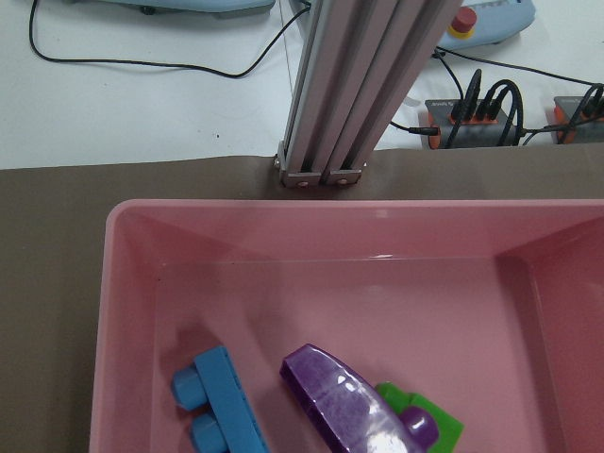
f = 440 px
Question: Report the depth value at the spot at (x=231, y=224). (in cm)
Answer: ~26.6cm

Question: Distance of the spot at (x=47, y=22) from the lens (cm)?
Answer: ~50.8cm

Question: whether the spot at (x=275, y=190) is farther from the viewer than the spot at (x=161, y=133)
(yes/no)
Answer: No

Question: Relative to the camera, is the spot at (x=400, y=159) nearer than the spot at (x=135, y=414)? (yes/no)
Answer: No

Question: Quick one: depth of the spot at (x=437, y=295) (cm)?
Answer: ~35.0cm

